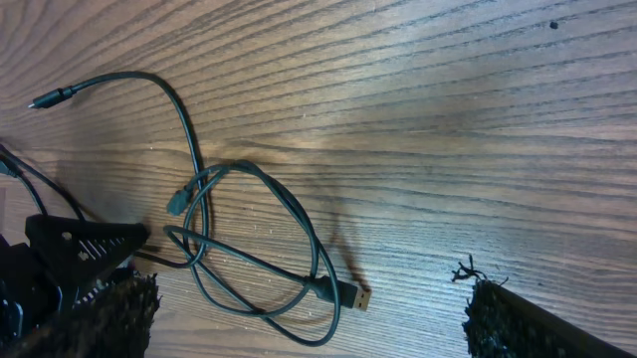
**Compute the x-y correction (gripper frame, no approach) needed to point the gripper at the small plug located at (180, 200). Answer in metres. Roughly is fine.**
left: 0.10 m, down: 0.05 m

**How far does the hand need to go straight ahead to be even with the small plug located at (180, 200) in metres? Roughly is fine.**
0.15 m

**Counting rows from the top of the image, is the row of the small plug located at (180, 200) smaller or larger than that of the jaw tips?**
smaller

